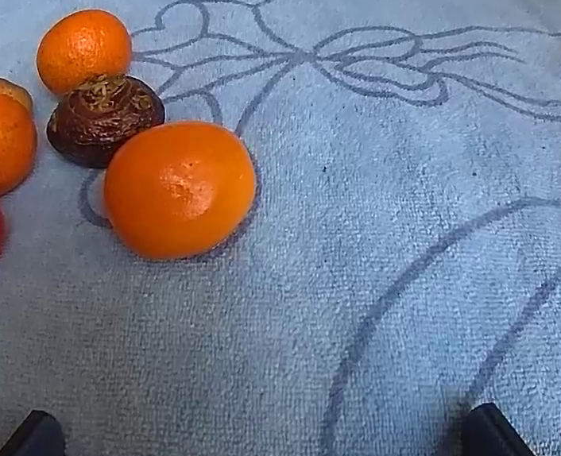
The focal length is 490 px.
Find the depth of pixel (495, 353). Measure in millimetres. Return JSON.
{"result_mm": 118}
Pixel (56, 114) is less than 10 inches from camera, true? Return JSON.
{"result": true}
